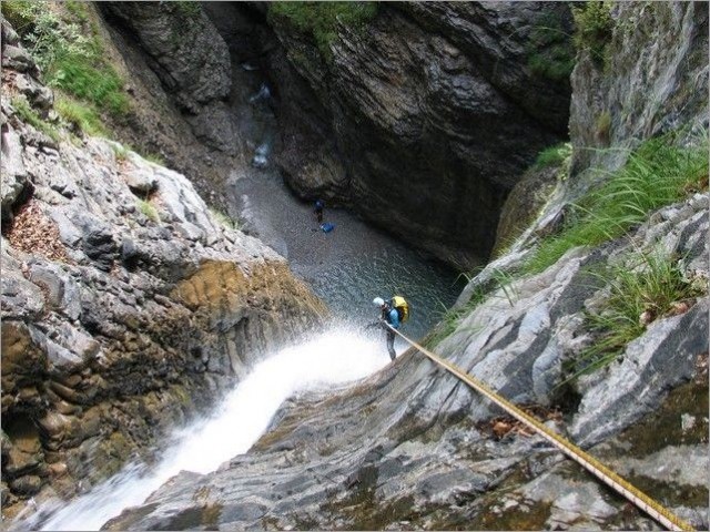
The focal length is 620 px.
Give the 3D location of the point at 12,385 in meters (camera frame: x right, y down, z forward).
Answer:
(-3.56, 1.24, 6.46)

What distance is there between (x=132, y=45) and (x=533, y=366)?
22.5 m

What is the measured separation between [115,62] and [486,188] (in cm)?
1273

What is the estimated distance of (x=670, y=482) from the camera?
283 cm

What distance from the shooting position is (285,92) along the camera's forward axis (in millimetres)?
24906

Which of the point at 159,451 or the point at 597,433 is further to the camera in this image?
the point at 159,451

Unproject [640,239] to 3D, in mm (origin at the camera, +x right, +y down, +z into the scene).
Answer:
(1926, -176, 4180)

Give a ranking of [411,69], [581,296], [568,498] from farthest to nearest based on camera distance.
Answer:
[411,69] > [581,296] > [568,498]

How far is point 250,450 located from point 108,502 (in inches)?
71.2

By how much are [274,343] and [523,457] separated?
965cm

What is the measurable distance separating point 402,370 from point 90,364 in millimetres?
3905

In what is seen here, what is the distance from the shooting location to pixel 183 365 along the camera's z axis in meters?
9.88

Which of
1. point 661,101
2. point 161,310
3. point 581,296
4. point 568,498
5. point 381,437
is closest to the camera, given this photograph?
point 568,498

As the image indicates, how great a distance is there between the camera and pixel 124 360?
8367 mm

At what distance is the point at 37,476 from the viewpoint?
670cm

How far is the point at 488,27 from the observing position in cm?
1759

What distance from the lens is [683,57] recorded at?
5574 millimetres

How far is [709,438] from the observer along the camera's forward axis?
9.29 ft

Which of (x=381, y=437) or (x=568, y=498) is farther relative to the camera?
(x=381, y=437)

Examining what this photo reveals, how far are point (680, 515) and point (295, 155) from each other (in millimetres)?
23450

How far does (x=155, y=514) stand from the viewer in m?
5.40

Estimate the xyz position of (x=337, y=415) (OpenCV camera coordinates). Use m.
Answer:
(-0.19, 1.66, 6.91)

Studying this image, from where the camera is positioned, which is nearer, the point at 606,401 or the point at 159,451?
the point at 606,401
